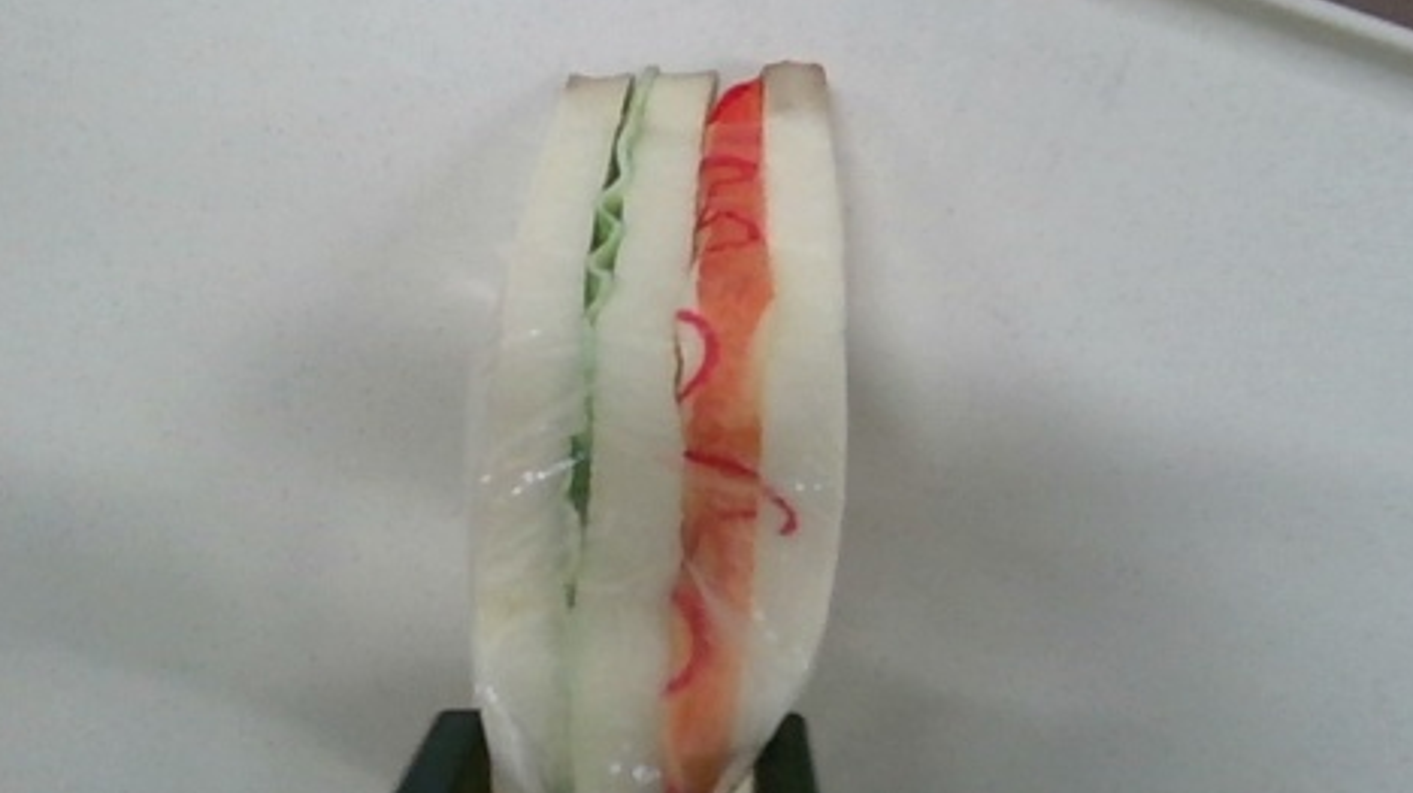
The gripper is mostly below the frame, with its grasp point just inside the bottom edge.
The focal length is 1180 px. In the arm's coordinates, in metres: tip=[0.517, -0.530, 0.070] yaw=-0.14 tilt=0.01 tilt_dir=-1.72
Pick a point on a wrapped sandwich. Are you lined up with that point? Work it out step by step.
Wrapped sandwich: at (661, 621)
Going straight down, the gripper lands at: (626, 770)
Error right in the picture ≈ 0.006 m
Error up in the picture ≈ 0.027 m
Picture right, in the arm's axes = (cos(yaw), sin(yaw)) = (cos(-0.14), sin(-0.14)) = (0.990, -0.140)
Picture up, in the arm's axes = (-sin(yaw), cos(yaw)) = (0.140, 0.990)
Move = error right × picture right + error up × picture up = 0.006 × (0.990, -0.140) + 0.027 × (0.140, 0.990) = (0.010, 0.026) m
Goal = tip + move = (0.517, -0.530) + (0.010, 0.026) = (0.527, -0.504) m
Length of the move = √(0.010² + 0.026²) = 0.028 m
Lined up (within 0.02 m)? 0.028 ≥ 0.02, so no
